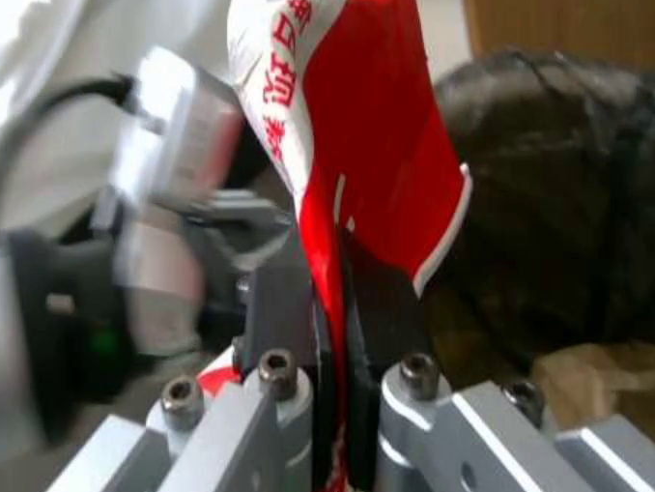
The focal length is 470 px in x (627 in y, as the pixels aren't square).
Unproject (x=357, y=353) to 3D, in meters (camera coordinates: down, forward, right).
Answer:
(0.017, 0.103, 0.006)

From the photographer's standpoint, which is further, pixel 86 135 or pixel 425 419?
pixel 86 135

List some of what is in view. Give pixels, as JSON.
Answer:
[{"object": "carton", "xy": [372, 123]}]

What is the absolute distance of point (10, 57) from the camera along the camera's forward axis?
563 mm

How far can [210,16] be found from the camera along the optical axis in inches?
27.18

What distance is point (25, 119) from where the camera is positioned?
58.0 cm

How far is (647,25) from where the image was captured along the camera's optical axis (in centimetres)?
59.7

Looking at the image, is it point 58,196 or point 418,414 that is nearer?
point 418,414

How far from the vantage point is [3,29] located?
563mm

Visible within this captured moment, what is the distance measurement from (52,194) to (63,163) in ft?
0.12

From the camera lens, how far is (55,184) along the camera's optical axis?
0.63 m

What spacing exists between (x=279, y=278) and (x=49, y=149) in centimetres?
62.6

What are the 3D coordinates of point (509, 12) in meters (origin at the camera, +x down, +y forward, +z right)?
(-0.164, 0.460, 0.169)

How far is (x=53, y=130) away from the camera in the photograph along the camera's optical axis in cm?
61.5

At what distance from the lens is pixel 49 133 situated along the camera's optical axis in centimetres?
61.3

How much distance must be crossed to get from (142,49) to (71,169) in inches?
6.43
